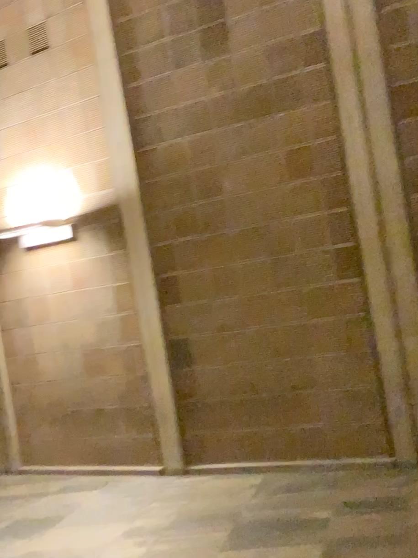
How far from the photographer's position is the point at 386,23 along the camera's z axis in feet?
15.9

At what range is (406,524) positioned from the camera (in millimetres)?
3922

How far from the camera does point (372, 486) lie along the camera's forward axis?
4.66 metres

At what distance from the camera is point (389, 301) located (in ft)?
16.1

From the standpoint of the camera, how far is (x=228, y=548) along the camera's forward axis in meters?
4.04

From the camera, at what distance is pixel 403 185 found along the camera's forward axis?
4.84m

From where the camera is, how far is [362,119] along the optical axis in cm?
490
